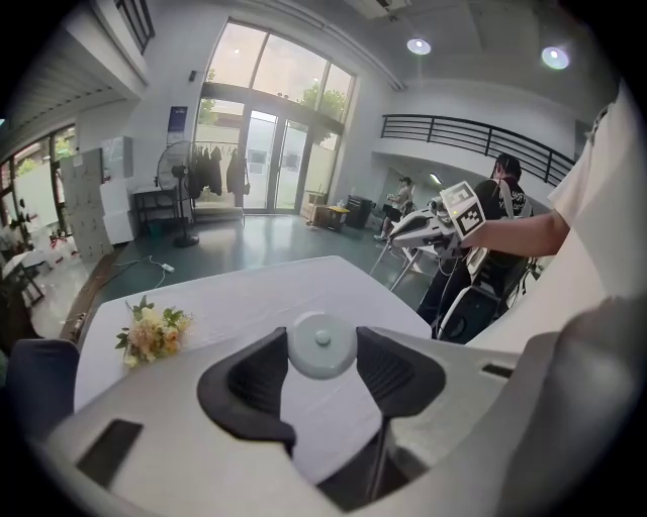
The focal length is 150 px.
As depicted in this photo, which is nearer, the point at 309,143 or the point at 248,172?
the point at 248,172

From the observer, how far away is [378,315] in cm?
55.1

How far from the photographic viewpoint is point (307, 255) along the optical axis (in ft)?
7.962

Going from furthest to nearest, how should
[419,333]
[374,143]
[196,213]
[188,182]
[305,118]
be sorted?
[374,143] → [305,118] → [196,213] → [188,182] → [419,333]

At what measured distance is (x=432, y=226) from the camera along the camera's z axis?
274 mm

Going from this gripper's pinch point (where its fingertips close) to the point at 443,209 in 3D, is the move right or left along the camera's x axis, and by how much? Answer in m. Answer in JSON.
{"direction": "right", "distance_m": 0.246}

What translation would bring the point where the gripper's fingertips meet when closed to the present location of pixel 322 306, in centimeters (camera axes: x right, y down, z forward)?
(-0.4, 13.4, 43.1)

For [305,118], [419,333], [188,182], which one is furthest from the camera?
[305,118]

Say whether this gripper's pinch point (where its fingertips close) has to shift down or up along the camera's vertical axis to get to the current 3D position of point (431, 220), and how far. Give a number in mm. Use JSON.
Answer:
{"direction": "up", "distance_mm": 129}

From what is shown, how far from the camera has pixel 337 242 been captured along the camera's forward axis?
3.147 metres

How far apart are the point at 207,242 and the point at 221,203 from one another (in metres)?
1.458

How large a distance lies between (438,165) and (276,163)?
4386 millimetres

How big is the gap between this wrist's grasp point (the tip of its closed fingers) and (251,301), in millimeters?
463

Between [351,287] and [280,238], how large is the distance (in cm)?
230.5

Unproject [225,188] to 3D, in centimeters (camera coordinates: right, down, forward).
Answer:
(-192.7, -135.8, 262.8)

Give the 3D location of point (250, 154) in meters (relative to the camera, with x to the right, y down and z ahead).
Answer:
(-1.608, -2.270, 2.878)

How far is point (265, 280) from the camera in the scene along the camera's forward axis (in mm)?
594

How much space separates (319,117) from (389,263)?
13.338 ft

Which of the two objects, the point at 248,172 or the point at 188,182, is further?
the point at 248,172

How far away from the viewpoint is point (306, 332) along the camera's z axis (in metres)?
0.100

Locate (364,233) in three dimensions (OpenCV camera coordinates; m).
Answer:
(1.201, -0.616, 4.174)

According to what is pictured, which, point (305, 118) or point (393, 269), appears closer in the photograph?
point (393, 269)

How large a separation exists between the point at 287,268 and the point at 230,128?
3.575 metres

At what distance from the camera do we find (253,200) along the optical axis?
3.480 meters

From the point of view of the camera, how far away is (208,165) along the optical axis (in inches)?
83.82

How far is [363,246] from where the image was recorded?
328.4 centimetres

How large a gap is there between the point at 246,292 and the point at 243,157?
3.493 metres
